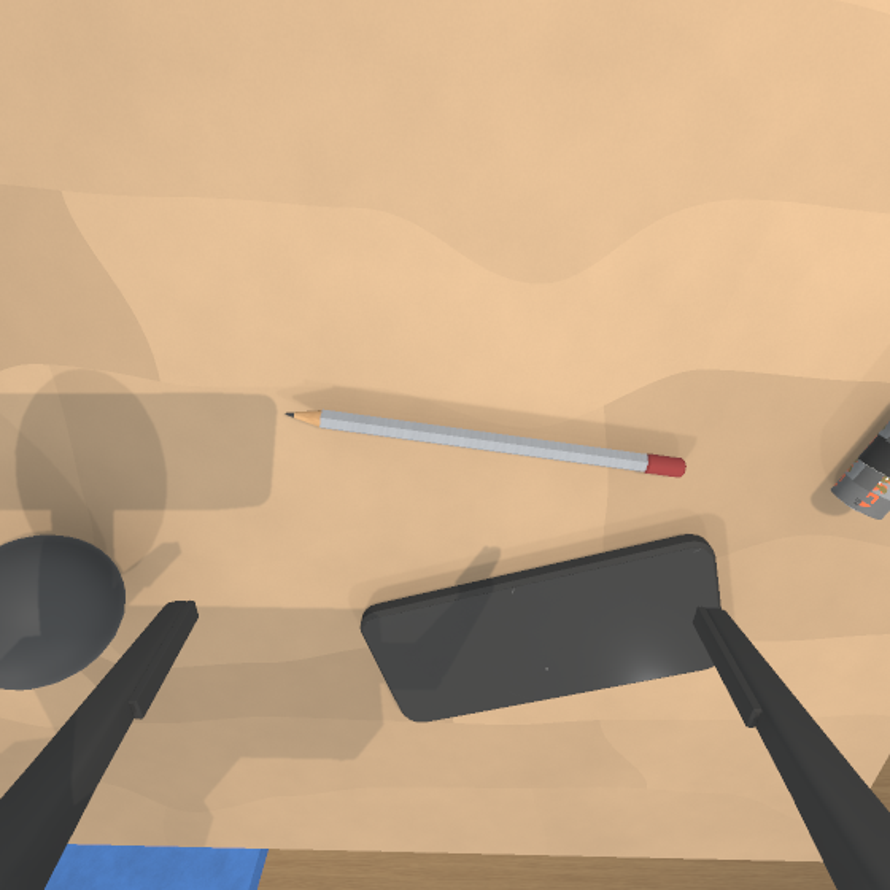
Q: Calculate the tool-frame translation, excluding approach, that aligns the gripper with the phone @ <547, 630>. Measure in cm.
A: right 4.4 centimetres / down 9.5 centimetres
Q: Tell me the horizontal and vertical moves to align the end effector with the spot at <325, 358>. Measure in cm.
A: left 4.3 centimetres / up 2.3 centimetres
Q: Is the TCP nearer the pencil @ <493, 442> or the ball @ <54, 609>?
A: the pencil
